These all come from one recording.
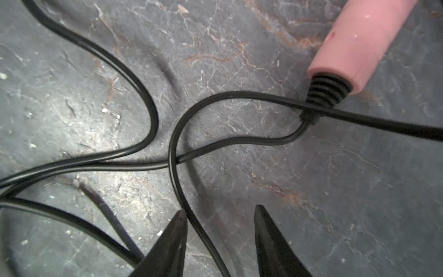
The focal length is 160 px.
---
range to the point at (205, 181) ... 113 mm
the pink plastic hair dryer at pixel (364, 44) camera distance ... 88 mm
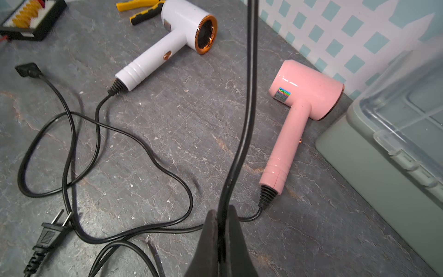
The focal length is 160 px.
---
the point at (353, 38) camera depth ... 351 mm
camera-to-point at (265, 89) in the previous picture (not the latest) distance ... 114 mm
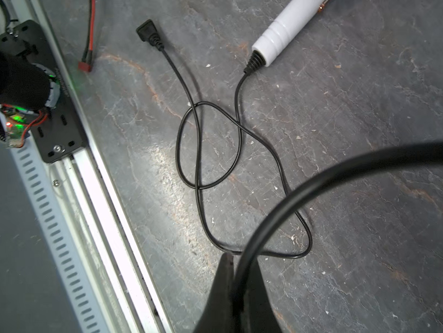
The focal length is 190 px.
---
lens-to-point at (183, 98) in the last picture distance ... 280 mm
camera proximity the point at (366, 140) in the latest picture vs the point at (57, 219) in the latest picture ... the point at (366, 140) in the latest picture
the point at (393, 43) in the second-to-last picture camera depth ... 306 mm
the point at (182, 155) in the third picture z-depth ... 282 mm
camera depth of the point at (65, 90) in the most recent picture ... 297 mm
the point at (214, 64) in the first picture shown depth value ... 107 mm
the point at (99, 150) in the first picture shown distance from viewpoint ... 101 mm
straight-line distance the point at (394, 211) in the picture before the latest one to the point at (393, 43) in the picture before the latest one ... 300 mm
